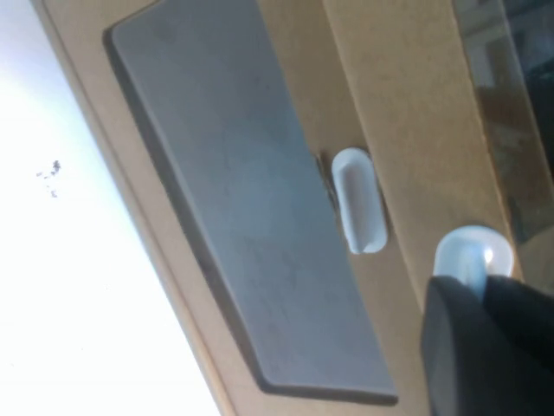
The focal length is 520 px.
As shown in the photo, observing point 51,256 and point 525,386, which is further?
point 51,256

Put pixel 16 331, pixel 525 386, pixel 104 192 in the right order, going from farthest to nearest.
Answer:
1. pixel 104 192
2. pixel 16 331
3. pixel 525 386

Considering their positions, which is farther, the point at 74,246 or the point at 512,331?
the point at 74,246

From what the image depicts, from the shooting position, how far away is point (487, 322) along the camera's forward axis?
9.0 cm

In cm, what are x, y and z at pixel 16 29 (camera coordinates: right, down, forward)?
(-10.9, -7.9, 22.6)

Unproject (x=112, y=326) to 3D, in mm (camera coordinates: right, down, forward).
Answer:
(-73, 52, 242)

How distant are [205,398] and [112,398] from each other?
60mm

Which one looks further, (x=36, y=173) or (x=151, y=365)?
(x=151, y=365)

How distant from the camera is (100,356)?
9.25 inches

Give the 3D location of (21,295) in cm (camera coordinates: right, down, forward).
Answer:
(-9.9, 3.3, 21.1)

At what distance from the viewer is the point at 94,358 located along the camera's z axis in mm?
232

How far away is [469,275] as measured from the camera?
0.110 metres

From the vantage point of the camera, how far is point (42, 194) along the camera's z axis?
0.224 m

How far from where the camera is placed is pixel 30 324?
212 millimetres

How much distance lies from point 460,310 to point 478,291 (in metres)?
0.011

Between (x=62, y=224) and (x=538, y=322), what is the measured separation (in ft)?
0.640

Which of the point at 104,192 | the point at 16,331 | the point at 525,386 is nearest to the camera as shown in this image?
the point at 525,386

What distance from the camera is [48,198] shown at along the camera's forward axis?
0.226 meters

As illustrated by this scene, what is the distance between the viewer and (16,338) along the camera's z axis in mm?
207

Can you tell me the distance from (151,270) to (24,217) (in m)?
0.069

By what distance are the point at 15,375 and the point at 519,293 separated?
18.5 cm

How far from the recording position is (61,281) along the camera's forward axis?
22.6 cm
